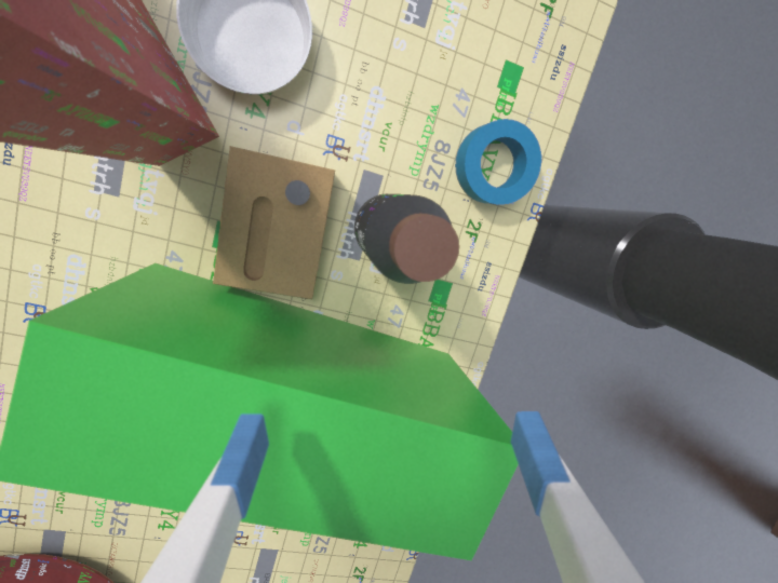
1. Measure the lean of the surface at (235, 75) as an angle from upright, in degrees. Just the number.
90
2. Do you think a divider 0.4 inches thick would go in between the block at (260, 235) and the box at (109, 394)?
Nope
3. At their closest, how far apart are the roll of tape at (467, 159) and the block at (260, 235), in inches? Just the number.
3.3
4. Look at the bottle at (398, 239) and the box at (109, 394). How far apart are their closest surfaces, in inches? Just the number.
1.9
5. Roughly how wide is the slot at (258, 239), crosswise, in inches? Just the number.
0.5
